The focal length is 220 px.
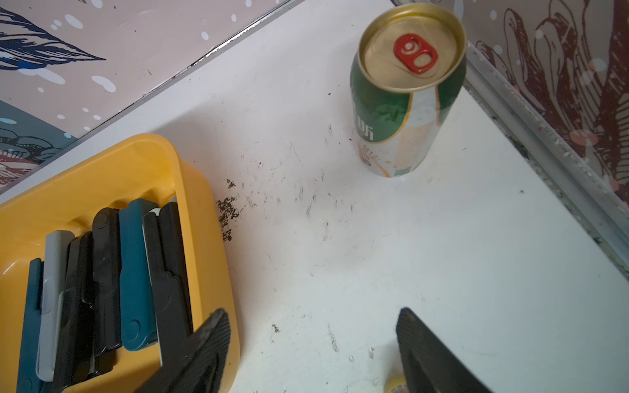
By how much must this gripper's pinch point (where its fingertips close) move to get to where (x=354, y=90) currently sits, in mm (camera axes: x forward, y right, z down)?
(39, 25, -109)

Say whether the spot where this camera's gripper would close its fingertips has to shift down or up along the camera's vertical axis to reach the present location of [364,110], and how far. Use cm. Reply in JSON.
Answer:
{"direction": "up", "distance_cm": 9.8}

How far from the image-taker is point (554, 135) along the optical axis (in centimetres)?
23.6

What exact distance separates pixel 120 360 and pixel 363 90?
0.334 m

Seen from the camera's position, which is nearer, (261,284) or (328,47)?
(261,284)

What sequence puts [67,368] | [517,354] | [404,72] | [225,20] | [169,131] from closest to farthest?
[404,72]
[517,354]
[67,368]
[169,131]
[225,20]

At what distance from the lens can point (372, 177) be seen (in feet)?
0.733

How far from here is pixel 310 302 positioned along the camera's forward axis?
207 millimetres

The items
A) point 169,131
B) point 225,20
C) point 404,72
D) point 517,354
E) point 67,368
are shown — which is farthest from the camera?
point 225,20

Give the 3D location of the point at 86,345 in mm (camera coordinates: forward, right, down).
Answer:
(216, -222, 139)

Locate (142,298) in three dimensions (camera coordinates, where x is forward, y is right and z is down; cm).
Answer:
(20.9, -16.2, 9.2)

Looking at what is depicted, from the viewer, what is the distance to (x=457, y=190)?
0.664 feet

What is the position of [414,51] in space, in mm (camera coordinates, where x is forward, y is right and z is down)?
(117, 54, -70)

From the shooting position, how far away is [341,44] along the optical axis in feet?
0.895

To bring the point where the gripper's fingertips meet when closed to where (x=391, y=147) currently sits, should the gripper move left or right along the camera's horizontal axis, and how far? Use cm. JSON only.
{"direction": "right", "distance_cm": 5.5}

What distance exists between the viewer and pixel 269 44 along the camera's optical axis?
0.301 meters

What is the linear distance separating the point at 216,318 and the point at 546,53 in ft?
1.076

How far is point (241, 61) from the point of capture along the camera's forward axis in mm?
305

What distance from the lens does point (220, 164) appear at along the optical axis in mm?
270

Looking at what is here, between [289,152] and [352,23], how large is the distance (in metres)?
0.174

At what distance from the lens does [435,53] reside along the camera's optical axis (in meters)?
0.114

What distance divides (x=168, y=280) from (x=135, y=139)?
0.414 feet

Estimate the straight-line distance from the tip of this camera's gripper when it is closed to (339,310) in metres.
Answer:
0.118

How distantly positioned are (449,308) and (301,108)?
23.7 centimetres

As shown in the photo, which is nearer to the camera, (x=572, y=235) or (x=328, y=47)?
(x=572, y=235)

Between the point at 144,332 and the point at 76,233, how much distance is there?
0.174 meters

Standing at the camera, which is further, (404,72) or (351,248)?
(351,248)
